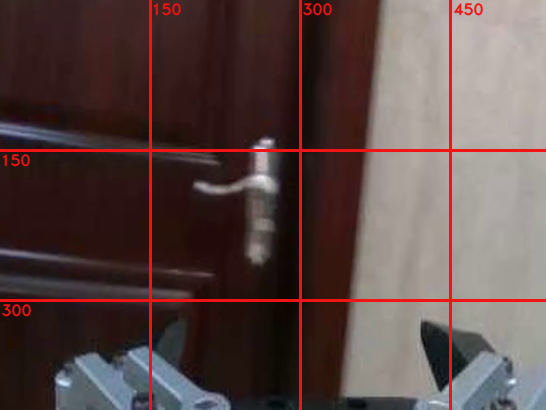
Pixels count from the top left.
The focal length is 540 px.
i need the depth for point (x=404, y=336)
Roughly 0.80 m
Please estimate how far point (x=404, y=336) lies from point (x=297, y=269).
Roughly 0.18 m
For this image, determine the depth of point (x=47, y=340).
Roughly 0.81 m
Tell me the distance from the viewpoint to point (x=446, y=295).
Roughly 0.80 m
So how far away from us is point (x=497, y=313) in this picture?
Roughly 0.82 m
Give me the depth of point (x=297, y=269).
Roughly 0.79 m
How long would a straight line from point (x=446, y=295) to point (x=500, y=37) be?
Roughly 0.30 m
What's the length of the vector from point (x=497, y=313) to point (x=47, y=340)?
Roughly 0.68 m
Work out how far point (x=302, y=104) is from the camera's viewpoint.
Roughly 0.81 m
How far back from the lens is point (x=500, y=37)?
Roughly 0.77 m
